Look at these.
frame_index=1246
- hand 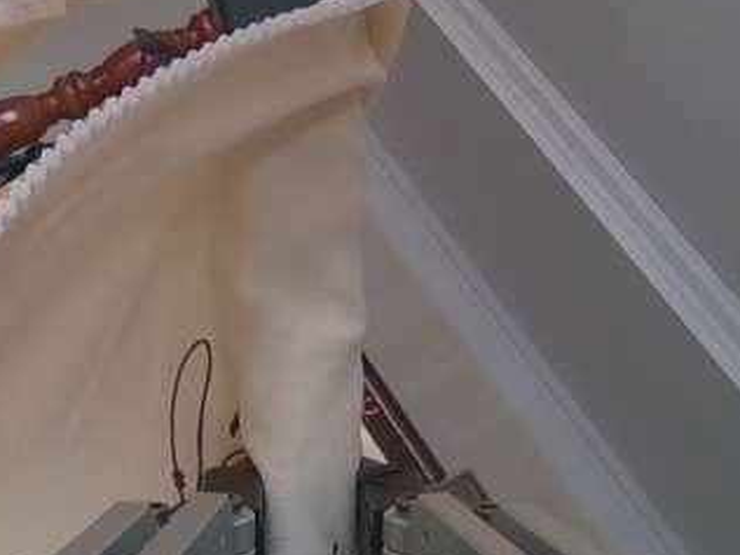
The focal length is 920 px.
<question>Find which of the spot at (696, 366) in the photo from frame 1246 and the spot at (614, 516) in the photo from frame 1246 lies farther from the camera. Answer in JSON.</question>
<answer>{"estimate": "spot at (614, 516) in the photo from frame 1246"}</answer>
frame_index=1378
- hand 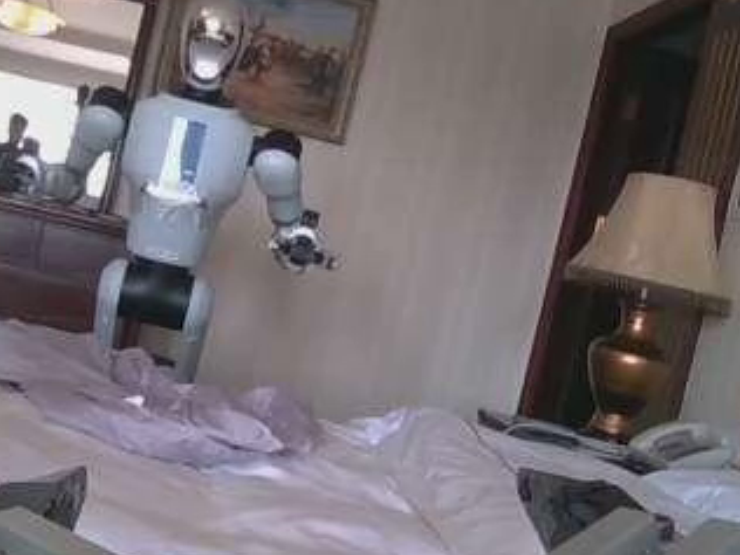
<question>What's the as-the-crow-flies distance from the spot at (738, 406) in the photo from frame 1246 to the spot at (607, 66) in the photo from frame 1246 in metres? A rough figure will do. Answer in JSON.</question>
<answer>{"estimate_m": 1.1}</answer>
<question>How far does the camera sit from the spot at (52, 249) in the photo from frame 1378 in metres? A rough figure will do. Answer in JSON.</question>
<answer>{"estimate_m": 3.1}</answer>
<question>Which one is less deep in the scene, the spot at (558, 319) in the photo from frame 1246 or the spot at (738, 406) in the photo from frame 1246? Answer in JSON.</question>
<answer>{"estimate": "spot at (738, 406) in the photo from frame 1246"}</answer>
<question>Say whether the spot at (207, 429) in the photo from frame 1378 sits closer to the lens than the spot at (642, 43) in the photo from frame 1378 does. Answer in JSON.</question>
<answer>{"estimate": true}</answer>
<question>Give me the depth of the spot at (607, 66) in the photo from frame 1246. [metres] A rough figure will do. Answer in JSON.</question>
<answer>{"estimate_m": 2.8}</answer>
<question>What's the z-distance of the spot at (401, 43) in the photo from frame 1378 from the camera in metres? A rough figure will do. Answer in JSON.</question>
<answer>{"estimate_m": 3.7}</answer>
